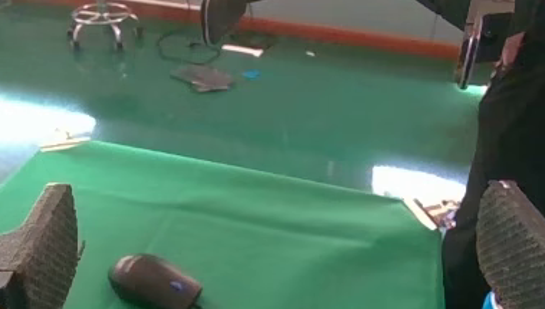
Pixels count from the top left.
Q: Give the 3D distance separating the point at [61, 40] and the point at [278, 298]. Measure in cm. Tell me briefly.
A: Close to 298.7 cm.
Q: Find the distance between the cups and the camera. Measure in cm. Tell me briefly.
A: I'd need a view that shows the cups, and this one doesn't.
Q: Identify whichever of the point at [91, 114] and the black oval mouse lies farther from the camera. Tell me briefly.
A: The point at [91, 114], I'd say.
